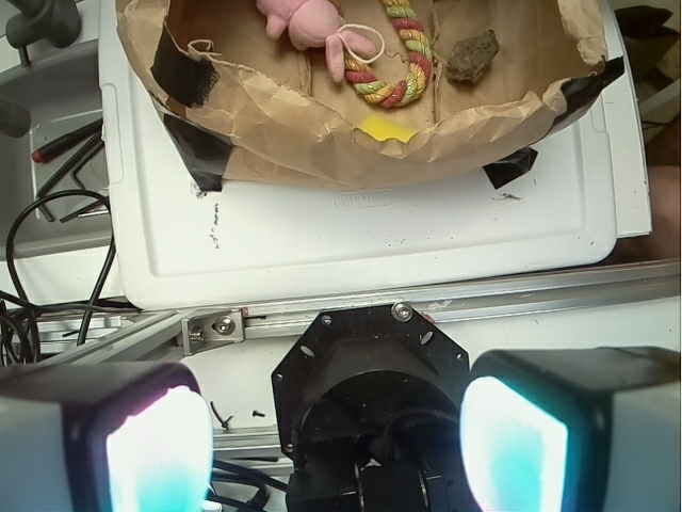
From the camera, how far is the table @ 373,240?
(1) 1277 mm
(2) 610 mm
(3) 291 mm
(3)
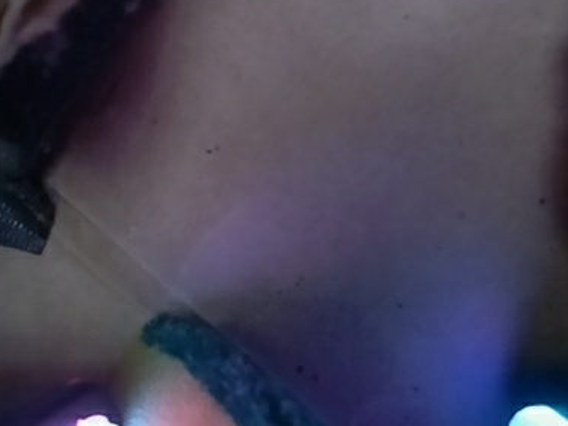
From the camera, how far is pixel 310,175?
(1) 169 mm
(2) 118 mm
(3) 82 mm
(3)
